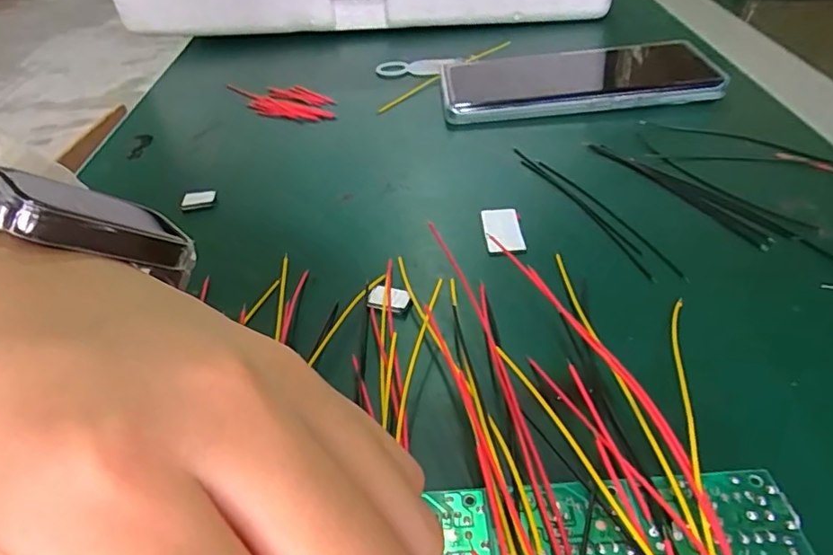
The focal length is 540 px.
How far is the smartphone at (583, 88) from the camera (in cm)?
33.6
